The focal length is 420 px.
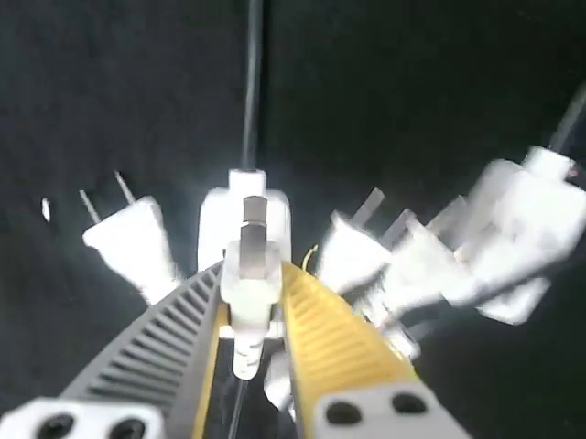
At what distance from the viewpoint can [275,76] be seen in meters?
0.126

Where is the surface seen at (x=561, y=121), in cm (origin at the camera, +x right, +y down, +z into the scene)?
(8.5, -2.8, 12.7)

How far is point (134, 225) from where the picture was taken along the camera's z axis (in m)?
0.117

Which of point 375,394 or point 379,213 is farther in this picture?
point 379,213

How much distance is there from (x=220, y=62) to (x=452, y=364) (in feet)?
0.452

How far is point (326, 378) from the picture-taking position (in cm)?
8.4

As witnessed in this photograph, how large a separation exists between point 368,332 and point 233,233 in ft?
0.163

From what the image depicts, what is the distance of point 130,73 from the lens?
0.417ft

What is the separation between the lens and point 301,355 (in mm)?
90

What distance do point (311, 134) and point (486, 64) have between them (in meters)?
0.055

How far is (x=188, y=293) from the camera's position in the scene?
4.23 inches

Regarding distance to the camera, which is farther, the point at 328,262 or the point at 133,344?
the point at 328,262

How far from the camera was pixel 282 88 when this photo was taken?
12.7 centimetres

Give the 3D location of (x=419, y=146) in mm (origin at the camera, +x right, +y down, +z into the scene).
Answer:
(43, -21, 131)

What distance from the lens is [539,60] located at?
12.2 centimetres

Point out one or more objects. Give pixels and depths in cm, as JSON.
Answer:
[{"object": "white outlet socket", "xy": [221, 220], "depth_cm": 12.3}, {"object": "white two-prong plug", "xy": [248, 283], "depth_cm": 10.4}]

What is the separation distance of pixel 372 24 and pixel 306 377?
0.317 feet

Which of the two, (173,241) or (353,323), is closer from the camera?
(353,323)
